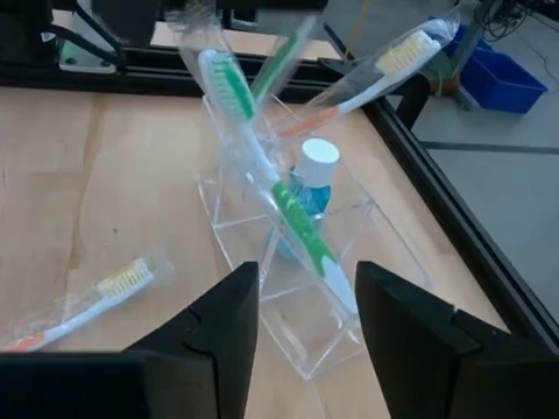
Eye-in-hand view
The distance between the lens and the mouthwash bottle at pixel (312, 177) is 21.5 cm.
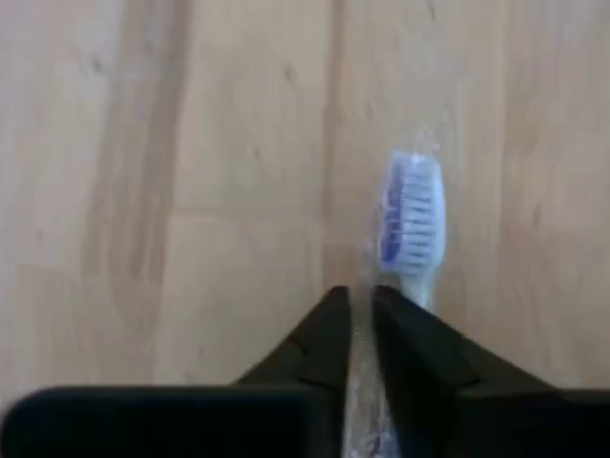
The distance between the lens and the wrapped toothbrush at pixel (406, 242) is 10.1 cm.
